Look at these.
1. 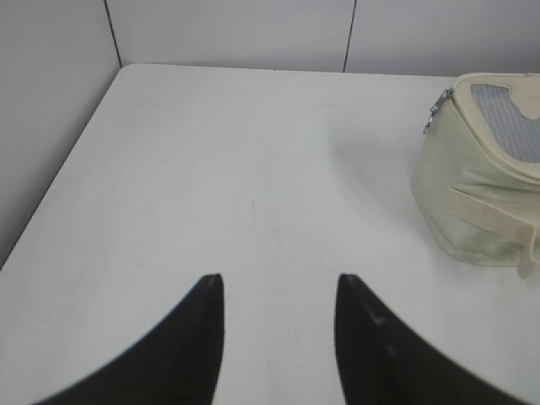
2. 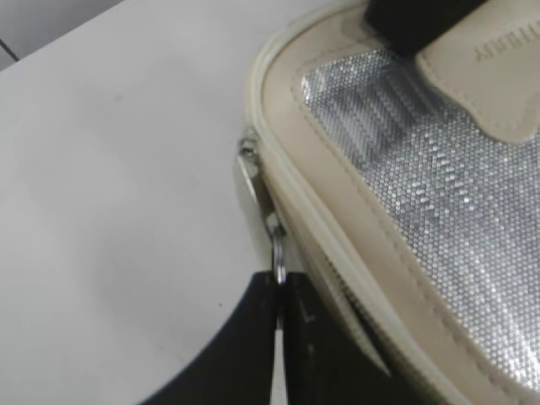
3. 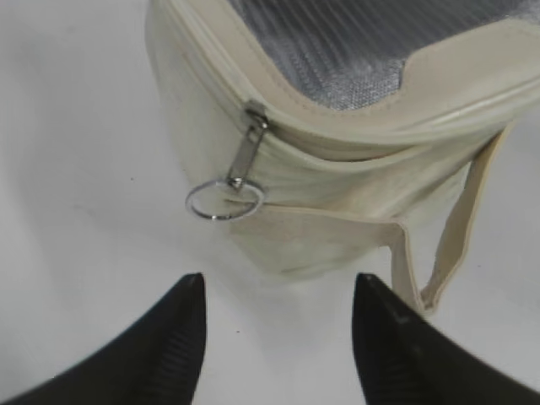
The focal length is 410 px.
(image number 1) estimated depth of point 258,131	59.8 cm
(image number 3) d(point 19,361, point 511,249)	29.3 cm
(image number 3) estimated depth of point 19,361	22.0 cm
